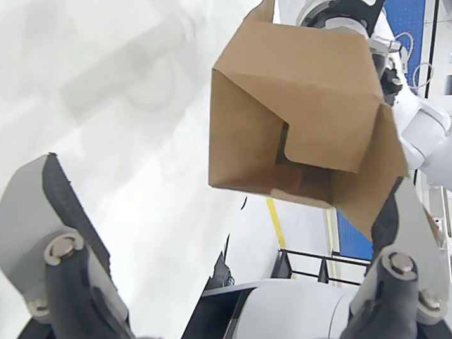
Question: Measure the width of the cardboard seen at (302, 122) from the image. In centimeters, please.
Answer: 9.1 cm

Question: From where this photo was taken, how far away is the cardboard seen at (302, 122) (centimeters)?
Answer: 15.1 cm

